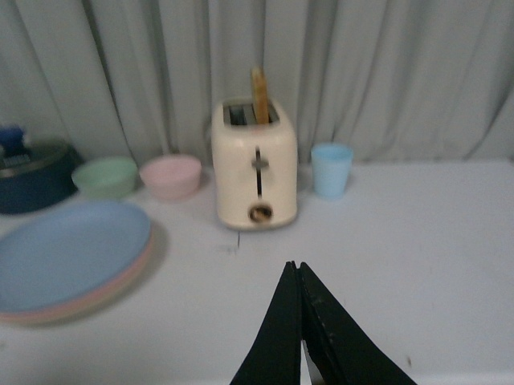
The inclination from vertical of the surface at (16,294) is 76°.
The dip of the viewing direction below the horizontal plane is 32°.
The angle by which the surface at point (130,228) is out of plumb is 54°.
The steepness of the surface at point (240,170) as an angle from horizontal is 85°.
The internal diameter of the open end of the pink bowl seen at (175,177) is 11.3 centimetres.
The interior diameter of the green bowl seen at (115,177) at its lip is 11.0 centimetres.
